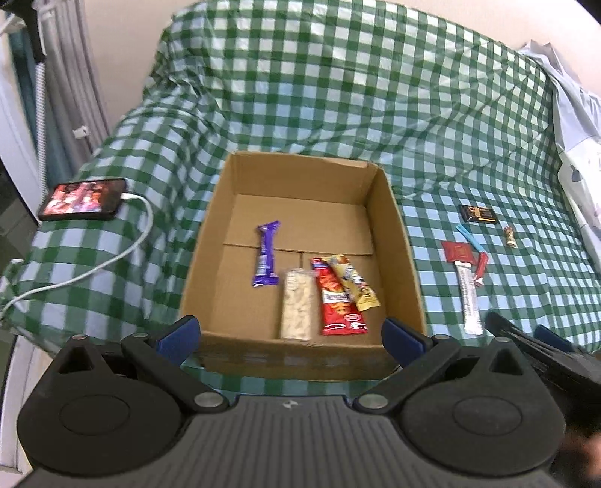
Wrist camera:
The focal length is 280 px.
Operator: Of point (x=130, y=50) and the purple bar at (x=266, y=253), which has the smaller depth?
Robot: The purple bar at (x=266, y=253)
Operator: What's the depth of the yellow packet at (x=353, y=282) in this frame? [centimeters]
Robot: 40.3 cm
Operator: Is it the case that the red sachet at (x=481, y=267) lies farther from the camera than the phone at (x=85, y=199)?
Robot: Yes
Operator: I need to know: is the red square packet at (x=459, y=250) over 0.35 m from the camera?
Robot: Yes
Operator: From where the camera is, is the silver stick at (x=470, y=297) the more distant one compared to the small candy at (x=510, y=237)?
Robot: No
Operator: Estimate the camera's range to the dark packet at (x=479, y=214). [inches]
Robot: 23.0 in
